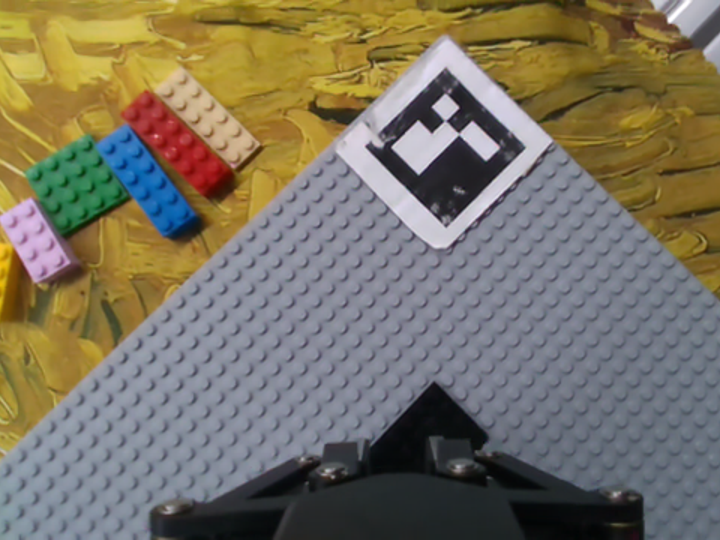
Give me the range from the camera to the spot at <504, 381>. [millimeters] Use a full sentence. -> The depth of the spot at <504, 381> is 285mm.
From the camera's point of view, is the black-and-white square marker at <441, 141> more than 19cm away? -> yes
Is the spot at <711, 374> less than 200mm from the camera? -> no
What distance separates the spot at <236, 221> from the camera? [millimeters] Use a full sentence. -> From where the picture was taken, the spot at <236, 221> is about 296mm away.
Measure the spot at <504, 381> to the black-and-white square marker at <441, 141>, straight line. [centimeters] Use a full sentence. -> Between the spot at <504, 381> and the black-and-white square marker at <441, 141>, the distance is 10.8cm.
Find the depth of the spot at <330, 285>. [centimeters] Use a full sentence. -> Along the camera's viewing axis, the spot at <330, 285> is 29.1cm out.
